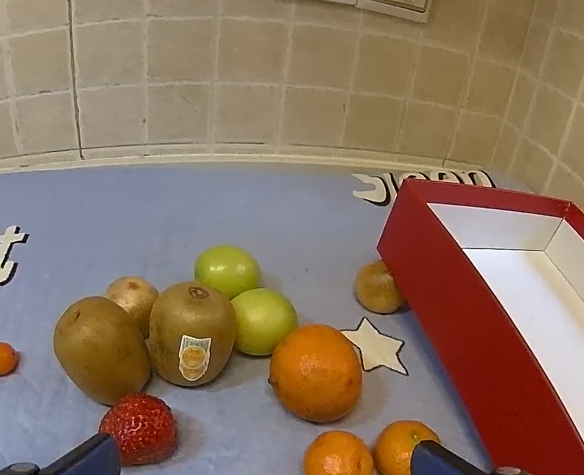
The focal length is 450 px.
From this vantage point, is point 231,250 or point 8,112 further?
point 8,112

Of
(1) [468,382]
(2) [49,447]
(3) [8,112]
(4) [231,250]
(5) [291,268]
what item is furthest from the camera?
(3) [8,112]

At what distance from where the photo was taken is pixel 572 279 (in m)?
0.394

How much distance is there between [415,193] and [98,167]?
344mm

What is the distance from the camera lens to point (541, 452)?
189 mm

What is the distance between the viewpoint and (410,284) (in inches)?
12.49

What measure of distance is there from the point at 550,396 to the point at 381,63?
401mm

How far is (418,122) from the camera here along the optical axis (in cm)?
53.3

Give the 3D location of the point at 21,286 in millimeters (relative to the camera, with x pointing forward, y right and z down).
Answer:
(322, -218, 31)

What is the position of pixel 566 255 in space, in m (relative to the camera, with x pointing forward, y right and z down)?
(0.403, 0.277, 0.005)

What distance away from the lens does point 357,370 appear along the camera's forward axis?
0.250m

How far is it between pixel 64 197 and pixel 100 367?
26.4cm

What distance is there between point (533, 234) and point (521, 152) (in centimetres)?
15.5

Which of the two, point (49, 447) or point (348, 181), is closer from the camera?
point (49, 447)

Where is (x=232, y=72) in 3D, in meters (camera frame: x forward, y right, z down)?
(0.465, -0.060, -0.179)

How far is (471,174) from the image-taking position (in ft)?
1.686

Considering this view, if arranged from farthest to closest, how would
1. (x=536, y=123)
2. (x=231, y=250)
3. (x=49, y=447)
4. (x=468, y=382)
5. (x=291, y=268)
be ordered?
1. (x=536, y=123)
2. (x=291, y=268)
3. (x=231, y=250)
4. (x=468, y=382)
5. (x=49, y=447)

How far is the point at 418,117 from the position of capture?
20.84 inches

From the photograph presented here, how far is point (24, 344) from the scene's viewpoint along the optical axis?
274mm

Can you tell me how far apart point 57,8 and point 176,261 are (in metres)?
0.298

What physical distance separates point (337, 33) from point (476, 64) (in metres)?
0.176

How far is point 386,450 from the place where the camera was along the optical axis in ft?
0.743

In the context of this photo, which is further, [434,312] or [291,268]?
[291,268]
